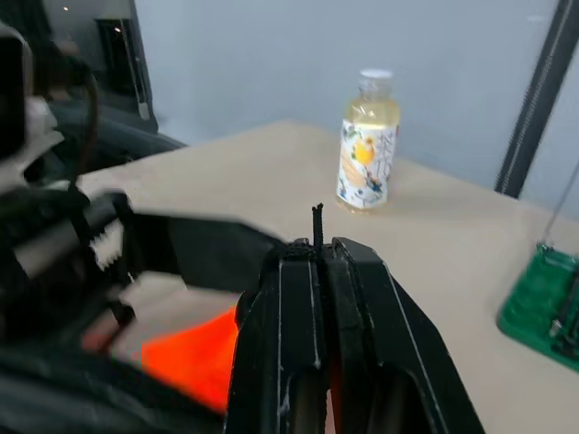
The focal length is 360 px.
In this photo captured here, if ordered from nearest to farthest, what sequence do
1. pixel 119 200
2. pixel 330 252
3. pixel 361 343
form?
pixel 361 343 < pixel 330 252 < pixel 119 200

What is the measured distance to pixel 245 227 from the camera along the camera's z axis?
0.426 ft

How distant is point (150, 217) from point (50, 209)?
0.033 metres

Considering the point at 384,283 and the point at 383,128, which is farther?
the point at 383,128

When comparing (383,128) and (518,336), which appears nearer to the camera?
(518,336)

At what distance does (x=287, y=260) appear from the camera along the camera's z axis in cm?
7.8

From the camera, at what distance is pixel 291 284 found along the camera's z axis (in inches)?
2.73

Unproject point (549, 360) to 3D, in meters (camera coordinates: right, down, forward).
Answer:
(0.209, 0.115, 0.292)

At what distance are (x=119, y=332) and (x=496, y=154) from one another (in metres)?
0.693

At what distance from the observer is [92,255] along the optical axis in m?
0.132

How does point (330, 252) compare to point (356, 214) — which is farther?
point (356, 214)

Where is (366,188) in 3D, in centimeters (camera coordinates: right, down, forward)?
(9.5, -3.5, 45.1)

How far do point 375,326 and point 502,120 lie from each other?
2.276 ft

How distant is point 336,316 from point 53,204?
106 millimetres

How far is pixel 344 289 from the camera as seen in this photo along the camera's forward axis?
71mm

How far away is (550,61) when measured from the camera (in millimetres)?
546

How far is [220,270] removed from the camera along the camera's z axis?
13.7 cm

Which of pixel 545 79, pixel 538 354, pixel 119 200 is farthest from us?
pixel 545 79

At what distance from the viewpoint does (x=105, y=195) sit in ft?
0.447

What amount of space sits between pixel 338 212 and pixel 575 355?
0.277 meters

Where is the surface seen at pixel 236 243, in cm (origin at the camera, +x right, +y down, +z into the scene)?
(-1.9, 1.0, 13.0)

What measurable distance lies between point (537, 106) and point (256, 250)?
0.638 meters

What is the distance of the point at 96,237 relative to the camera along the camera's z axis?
130mm
